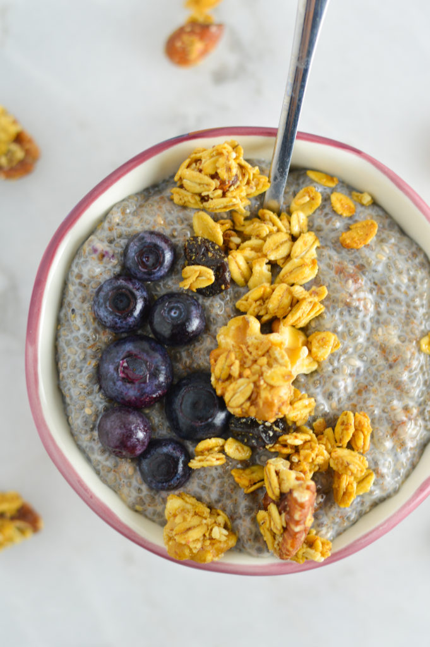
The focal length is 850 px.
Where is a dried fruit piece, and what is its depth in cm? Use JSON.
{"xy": [209, 260], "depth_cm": 20.1}
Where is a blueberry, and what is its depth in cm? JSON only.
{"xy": [135, 371], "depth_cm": 19.5}
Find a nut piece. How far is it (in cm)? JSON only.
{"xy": [286, 508], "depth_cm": 18.8}
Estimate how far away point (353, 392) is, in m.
0.21
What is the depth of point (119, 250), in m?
0.21
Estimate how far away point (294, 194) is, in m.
0.22
